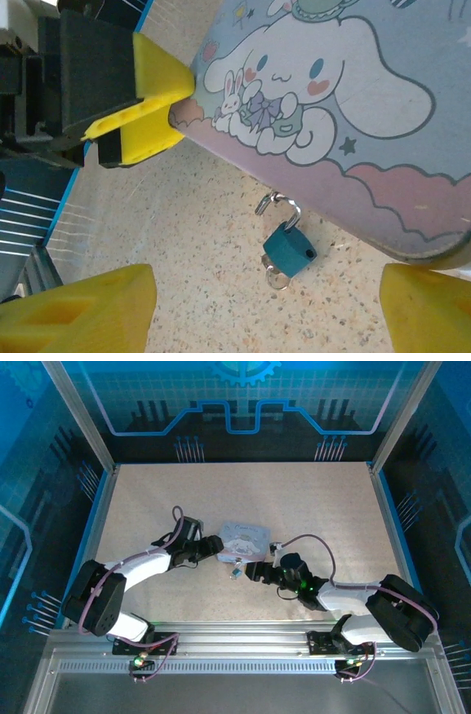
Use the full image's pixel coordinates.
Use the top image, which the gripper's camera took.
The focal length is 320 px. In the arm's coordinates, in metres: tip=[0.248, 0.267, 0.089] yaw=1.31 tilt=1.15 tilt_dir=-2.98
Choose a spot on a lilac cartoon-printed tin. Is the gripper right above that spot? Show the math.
Lilac cartoon-printed tin: at (392, 85)
Spot straight below the gripper: (281, 282)
Error right in the image ≈ 0.046 m
Error up in the image ≈ 0.049 m
Image right, in the arm's axes = (cos(yaw), sin(yaw)) = (cos(1.31), sin(1.31)) = (0.258, 0.966)
Image up, in the arm's axes = (-sin(yaw), cos(yaw)) = (-0.966, 0.258)
Move = error right · image right + error up · image up = 0.046 · (0.258, 0.966) + 0.049 · (-0.966, 0.258) = (-0.035, 0.057) m
New position = tip + move = (0.248, 0.267) + (-0.035, 0.057) = (0.213, 0.324) m
Distance to move = √((-0.035)² + 0.057²) = 0.067 m
Lined up (within 0.02 m)? 0.067 ≥ 0.02, so no
